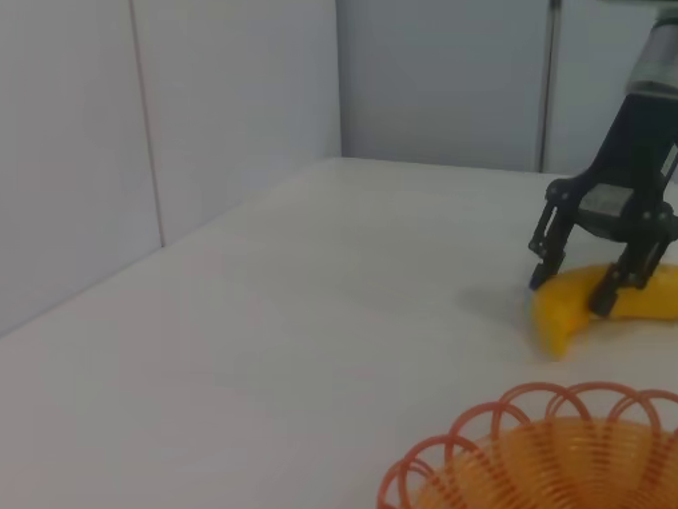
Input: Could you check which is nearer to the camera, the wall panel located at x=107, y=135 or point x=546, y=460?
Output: point x=546, y=460
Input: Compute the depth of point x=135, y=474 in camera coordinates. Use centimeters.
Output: 41 cm
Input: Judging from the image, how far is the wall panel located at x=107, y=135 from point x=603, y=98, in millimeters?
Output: 518 mm
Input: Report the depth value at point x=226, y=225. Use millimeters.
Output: 766 mm
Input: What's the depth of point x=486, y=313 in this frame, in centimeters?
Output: 57 cm
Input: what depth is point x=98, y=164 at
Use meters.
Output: 0.63 m
